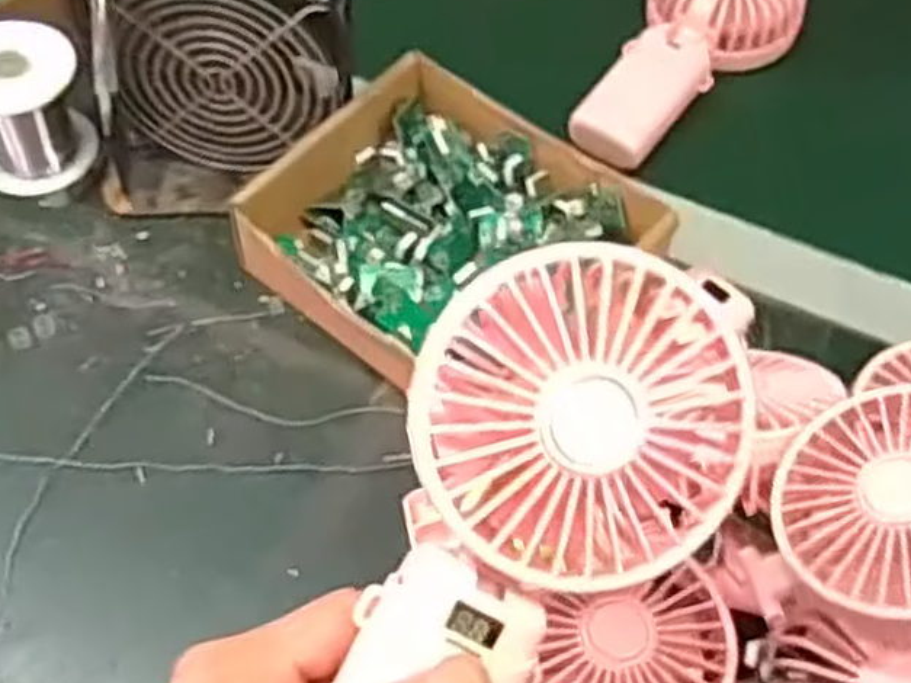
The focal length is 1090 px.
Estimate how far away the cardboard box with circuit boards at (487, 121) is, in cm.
53.3
